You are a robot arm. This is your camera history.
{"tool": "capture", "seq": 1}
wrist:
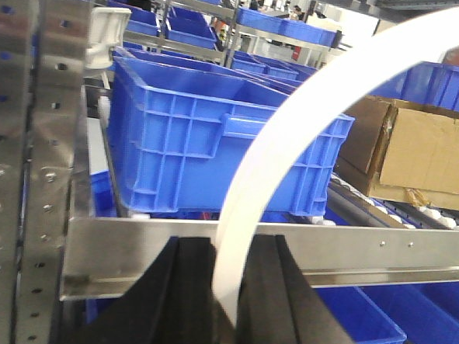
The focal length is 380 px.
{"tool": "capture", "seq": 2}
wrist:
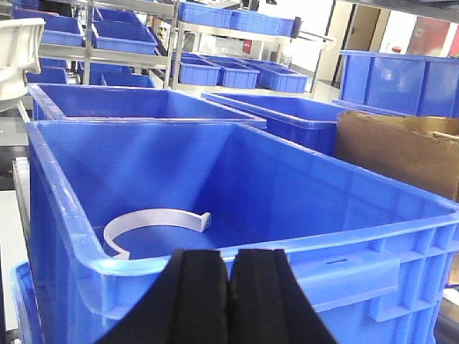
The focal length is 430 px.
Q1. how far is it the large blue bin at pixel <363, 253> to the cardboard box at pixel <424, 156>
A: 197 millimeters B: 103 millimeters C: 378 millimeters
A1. C

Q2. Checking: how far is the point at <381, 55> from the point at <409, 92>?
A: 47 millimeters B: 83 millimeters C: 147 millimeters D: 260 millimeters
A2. C

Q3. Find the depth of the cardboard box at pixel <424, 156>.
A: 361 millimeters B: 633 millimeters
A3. B

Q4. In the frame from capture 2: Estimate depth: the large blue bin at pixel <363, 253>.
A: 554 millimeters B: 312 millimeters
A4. B

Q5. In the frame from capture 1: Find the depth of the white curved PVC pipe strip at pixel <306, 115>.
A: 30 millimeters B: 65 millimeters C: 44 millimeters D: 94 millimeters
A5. D

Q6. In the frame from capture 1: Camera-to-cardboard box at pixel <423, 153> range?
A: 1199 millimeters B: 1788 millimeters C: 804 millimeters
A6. C

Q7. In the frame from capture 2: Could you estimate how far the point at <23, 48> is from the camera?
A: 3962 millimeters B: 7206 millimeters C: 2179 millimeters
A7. C

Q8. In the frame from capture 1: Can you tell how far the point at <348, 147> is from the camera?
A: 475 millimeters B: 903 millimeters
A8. B

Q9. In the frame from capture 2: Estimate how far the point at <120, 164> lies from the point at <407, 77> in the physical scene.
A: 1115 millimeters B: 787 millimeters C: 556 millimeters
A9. B

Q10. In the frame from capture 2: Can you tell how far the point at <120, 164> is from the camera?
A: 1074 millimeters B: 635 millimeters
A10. B

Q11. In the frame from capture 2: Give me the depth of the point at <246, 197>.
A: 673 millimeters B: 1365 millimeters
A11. A

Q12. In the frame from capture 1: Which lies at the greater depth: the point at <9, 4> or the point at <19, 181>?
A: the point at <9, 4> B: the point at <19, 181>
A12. B

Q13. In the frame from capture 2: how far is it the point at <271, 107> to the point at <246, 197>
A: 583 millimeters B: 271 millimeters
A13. A

